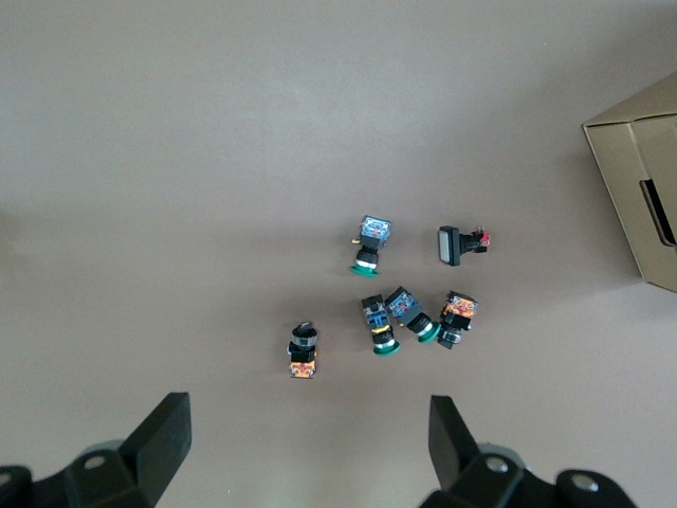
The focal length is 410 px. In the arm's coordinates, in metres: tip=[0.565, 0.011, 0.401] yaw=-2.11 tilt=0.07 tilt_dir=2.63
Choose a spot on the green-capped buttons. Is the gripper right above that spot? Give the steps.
Green-capped buttons: at (397, 319)
Where the gripper would land: (329, 245)
Gap right in the image ≈ 0.092 m
Gap up in the image ≈ -0.103 m
Image right, in the arm's axes = (cos(yaw), sin(yaw)) = (cos(-2.11), sin(-2.11)) = (-0.513, -0.858)
Image up, in the arm's axes = (-sin(yaw), cos(yaw)) = (0.858, -0.513)
Move = gap right * image right + gap up * image up = 0.092 * (-0.513, -0.858) + (-0.103) * (0.858, -0.513) = (-0.136, -0.026) m
Target = tip + move = (0.565, 0.011) + (-0.136, -0.026) = (0.429, -0.015) m
Distance to move = sqrt((-0.136)^2 + (-0.026)^2) = 0.138 m
Lined up (within 0.02 m)? 0.138 >= 0.02, so no
